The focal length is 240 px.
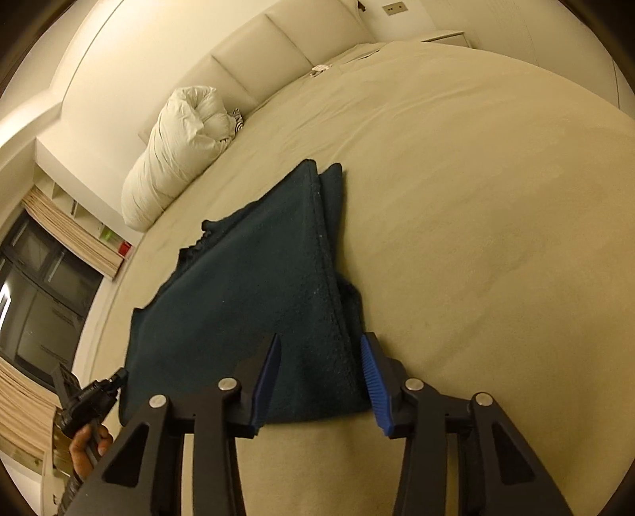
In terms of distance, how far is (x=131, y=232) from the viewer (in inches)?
72.70

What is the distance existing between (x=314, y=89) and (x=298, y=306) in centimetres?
85.5

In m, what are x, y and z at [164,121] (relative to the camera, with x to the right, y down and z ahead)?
(-0.755, -0.749, 0.830)

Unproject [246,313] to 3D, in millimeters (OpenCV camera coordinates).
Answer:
(-61, 32, 196)

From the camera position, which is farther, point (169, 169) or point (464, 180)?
point (169, 169)

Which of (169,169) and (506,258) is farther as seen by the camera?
(169,169)

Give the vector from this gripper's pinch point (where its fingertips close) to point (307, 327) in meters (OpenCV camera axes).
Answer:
(-0.009, -0.004, 0.021)

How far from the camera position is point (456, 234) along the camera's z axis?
0.425 feet

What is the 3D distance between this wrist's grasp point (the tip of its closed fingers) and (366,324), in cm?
2.8

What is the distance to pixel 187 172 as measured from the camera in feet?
3.16

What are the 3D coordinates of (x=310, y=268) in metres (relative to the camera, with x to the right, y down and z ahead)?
(-0.007, -0.004, 0.170)

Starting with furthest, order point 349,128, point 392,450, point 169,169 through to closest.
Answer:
point 169,169
point 349,128
point 392,450

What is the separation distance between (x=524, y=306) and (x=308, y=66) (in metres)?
1.72

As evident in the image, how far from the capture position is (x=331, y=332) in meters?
0.14

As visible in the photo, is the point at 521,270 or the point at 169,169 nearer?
the point at 521,270

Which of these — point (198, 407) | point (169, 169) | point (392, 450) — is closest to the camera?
point (198, 407)

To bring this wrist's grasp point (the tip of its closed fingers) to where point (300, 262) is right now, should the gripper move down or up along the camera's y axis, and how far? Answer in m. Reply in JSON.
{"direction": "up", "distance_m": 0.046}

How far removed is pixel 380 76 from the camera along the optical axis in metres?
0.40

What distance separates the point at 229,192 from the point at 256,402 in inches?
19.12

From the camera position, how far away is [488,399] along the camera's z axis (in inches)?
2.37

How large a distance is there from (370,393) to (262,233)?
0.635ft

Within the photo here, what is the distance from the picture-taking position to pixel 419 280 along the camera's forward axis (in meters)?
0.13

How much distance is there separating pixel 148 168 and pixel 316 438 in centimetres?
133.3

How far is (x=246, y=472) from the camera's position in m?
0.12

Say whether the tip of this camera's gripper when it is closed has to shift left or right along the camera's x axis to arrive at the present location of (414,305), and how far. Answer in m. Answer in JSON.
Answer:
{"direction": "right", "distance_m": 0.050}

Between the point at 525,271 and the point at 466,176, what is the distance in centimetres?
8.7

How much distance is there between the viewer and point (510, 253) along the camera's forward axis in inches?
4.04
